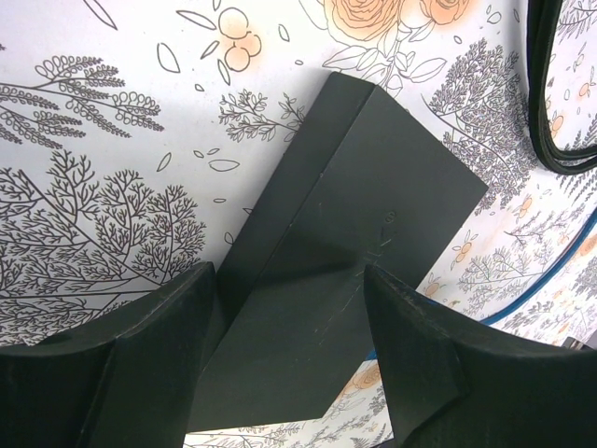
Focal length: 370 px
Question: What's the distance from my viewpoint to the surface at x=451, y=257?
(A) 1.09 m
(B) 0.25 m
(C) 0.52 m
(D) 0.12 m
Answer: B

Question: What's the distance from my viewpoint to the surface at x=420, y=53?
(A) 0.15 m
(B) 0.07 m
Answer: A

Question: What's the distance from my viewpoint to the surface at x=546, y=256?
(A) 1.19 m
(B) 0.63 m
(C) 2.23 m
(D) 0.34 m
Answer: D

Question: What's the distance from my viewpoint to the surface at x=420, y=250?
(A) 0.32 m
(B) 0.17 m
Answer: B

Question: What's the distance from my viewpoint to the surface at x=377, y=256?
(A) 0.29 m
(B) 0.16 m
Answer: B

Question: What's the distance from my viewpoint to the surface at x=513, y=213?
(A) 0.26 m
(B) 1.09 m
(C) 0.53 m
(D) 2.23 m
Answer: A

Question: Is the surface at x=242, y=83 at less than 0.17 m from the camera?
(A) Yes
(B) No
Answer: A

